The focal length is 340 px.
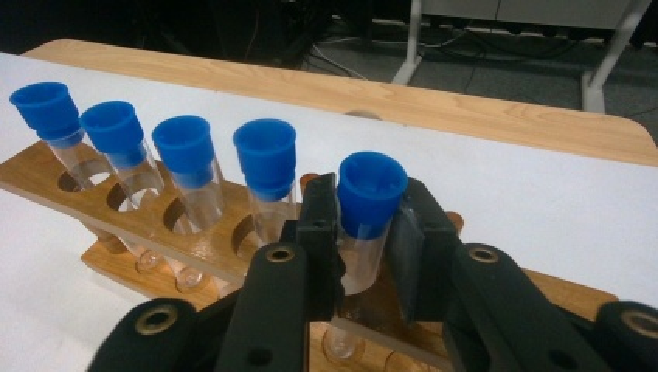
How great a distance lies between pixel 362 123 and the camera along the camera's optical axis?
0.300 meters

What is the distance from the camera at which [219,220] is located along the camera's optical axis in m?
0.121

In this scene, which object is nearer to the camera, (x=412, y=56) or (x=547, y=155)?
(x=547, y=155)

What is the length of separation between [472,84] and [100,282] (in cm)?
158.2

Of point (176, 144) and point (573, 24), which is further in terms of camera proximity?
point (573, 24)

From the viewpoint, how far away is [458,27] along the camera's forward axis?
6.004 ft

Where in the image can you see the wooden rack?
(47, 175)

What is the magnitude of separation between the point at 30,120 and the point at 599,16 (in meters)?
1.679

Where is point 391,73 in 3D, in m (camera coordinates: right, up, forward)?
(0.304, 0.537, 1.616)

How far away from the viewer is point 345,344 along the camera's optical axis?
147 millimetres

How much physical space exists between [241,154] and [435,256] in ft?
0.171

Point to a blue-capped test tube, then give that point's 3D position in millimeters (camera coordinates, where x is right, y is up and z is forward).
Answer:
(367, 210), at (9, -6, 78)

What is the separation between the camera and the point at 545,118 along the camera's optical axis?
0.320 meters

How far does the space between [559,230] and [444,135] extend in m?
0.111

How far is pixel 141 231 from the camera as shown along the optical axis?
0.122 m

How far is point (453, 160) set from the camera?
0.260 meters

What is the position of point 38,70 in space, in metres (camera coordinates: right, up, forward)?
(-0.368, 0.146, 0.424)

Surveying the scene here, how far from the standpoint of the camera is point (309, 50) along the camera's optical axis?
6.015ft

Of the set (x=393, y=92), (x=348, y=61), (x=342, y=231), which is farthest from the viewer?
(x=348, y=61)
